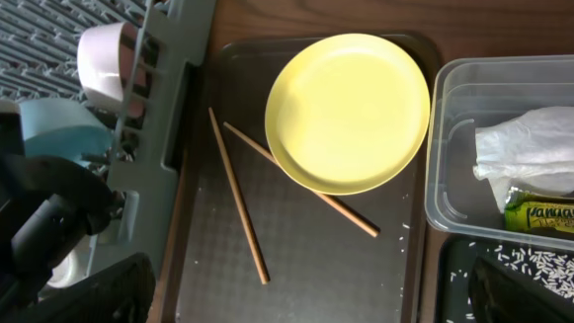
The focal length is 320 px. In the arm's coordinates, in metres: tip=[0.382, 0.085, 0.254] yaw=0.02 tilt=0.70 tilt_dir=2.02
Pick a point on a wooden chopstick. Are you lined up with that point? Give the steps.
Wooden chopstick: pixel (328, 200)
Going straight down, the gripper lands at: (390, 245)
Gap right in the image ≈ -0.065 m
Gap up in the image ≈ 0.048 m
Image right, in the arm's axes = (cos(yaw), sin(yaw)) = (cos(0.02), sin(0.02)) = (1.000, 0.020)
Image up, in the arm's axes = (-sin(yaw), cos(yaw)) = (-0.020, 1.000)
Move = gap right × image right + gap up × image up = -0.065 × (1.000, 0.020) + 0.048 × (-0.020, 1.000) = (-0.066, 0.047) m
Target = tip + move = (0.382, 0.085) + (-0.066, 0.047) = (0.316, 0.132) m
Length of the move = √((-0.066)² + 0.047²) = 0.081 m
Lined up (within 0.02 m)? 0.081 ≥ 0.02, so no
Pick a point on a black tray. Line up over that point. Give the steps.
Black tray: pixel (333, 299)
Going straight down, the gripper lands at: (390, 245)
Gap right in the image ≈ -0.062 m
Gap up in the image ≈ -0.059 m
Image right, in the arm's axes = (cos(yaw), sin(yaw)) = (cos(0.02), sin(0.02)) = (1.000, 0.020)
Image up, in the arm's axes = (-sin(yaw), cos(yaw)) = (-0.020, 1.000)
Move = gap right × image right + gap up × image up = -0.062 × (1.000, 0.020) + (-0.059) × (-0.020, 1.000) = (-0.061, -0.060) m
Target = tip + move = (0.382, 0.085) + (-0.061, -0.060) = (0.321, 0.025) m
Length of the move = √((-0.061)² + (-0.060)²) = 0.086 m
Lined up before the move (within 0.02 m)? 0.086 ≥ 0.02, so no
